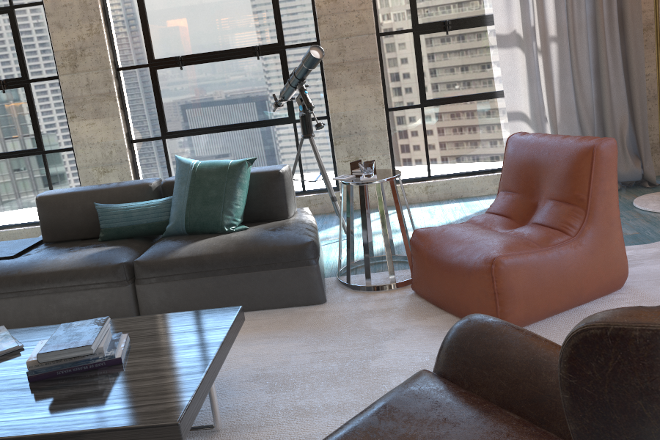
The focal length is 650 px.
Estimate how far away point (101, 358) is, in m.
2.332
